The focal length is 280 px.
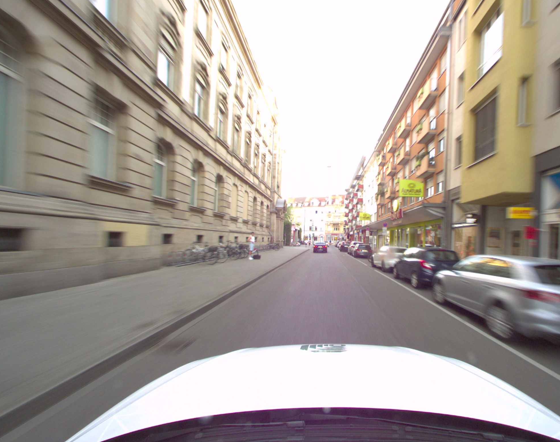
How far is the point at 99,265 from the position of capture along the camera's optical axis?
28.0ft

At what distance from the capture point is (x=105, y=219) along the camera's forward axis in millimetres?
9218

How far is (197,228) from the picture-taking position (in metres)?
16.6

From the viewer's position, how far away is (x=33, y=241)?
6902mm

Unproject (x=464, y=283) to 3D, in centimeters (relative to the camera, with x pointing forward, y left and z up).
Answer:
(538, -398, -133)

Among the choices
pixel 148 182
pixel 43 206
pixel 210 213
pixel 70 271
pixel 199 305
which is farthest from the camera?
pixel 210 213

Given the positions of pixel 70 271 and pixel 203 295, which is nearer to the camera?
pixel 203 295

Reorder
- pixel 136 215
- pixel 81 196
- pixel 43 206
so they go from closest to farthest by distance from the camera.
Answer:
pixel 43 206, pixel 81 196, pixel 136 215

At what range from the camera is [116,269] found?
954cm

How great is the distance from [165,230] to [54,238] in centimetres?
611

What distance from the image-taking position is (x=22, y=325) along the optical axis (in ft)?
15.3

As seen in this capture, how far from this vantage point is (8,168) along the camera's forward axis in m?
7.31

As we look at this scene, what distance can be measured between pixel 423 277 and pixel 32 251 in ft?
33.8

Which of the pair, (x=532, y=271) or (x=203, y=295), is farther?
(x=203, y=295)

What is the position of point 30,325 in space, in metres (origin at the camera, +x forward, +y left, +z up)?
(4.66, 3.68, -1.58)

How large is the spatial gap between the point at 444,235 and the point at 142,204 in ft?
54.3

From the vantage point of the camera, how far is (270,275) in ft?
39.1

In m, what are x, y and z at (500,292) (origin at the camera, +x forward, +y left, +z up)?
(4.13, -3.74, -1.19)

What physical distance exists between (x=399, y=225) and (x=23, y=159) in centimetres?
2767

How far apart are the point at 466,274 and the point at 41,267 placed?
30.8 feet

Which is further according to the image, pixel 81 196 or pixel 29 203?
pixel 81 196

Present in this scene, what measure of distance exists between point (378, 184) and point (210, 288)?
1363 inches

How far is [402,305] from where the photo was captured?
6305 mm
